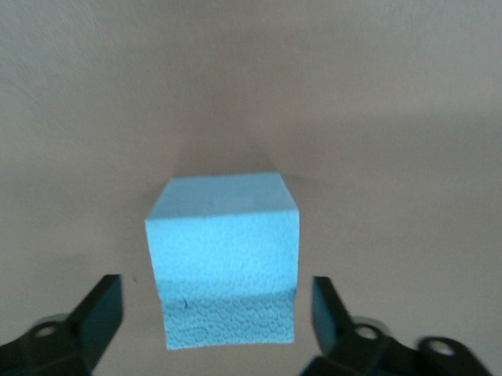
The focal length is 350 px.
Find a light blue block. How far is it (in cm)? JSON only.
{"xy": [222, 232], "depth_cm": 13.1}
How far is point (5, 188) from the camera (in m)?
0.192
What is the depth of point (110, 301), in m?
0.139
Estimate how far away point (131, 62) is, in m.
0.176
